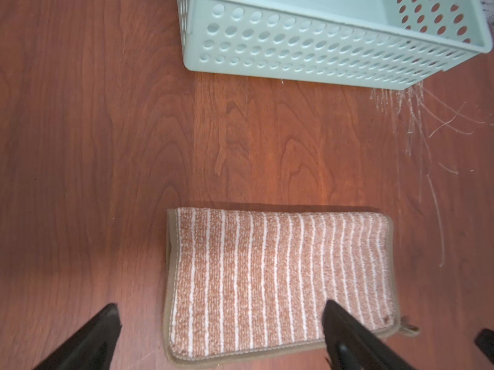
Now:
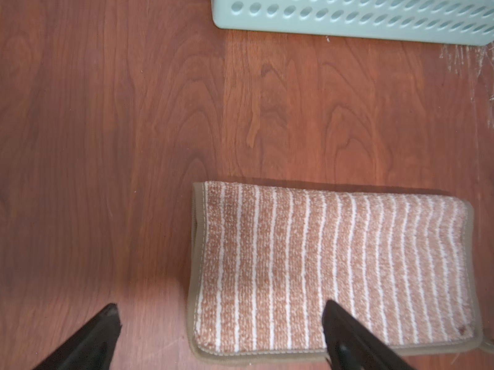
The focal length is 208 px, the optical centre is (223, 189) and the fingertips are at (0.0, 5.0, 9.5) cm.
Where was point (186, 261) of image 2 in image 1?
[161, 279]
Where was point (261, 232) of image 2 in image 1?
[227, 250]
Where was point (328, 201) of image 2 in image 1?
[282, 222]
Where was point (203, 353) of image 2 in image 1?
[177, 360]
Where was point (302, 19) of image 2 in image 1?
[259, 67]
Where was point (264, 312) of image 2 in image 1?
[230, 319]
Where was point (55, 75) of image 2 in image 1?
[34, 110]
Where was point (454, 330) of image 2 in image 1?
[380, 320]
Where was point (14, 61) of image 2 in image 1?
out of view
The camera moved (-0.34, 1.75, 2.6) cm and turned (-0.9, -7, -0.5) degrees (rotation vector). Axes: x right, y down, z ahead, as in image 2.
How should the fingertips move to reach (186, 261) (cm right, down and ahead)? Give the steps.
Match in image 1: (161, 279)
Lens distortion: small, but non-square pixels can throw off triangulation
Depth ≈ 15.6 cm
Right of the camera ≈ -2.8 cm
Down from the camera ≈ 5.1 cm
From the fingertips = (right, down, depth) − fingertips = (-2.8, 5.1, 15.6) − (0.0, 5.0, 9.5) = (-2.8, 0.1, 6.1) cm
Would closing now pinch that exact spot? no
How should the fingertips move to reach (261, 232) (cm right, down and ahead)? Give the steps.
Match in image 1: (227, 250)
Lens distortion: small, but non-square pixels can throw off triangulation
Depth ≈ 16.1 cm
Right of the camera = (x − centre x) × depth ÷ focal length = (261 − 223) × 16.1 ÷ 208 = 2.9 cm
Down from the camera = (y − centre y) × depth ÷ focal length = (232 − 189) × 16.1 ÷ 208 = 3.3 cm
From the fingertips = (right, down, depth) − fingertips = (2.9, 3.3, 16.1) − (0.0, 5.0, 9.5) = (2.9, -1.7, 6.6) cm
Would closing now pinch that exact spot? no
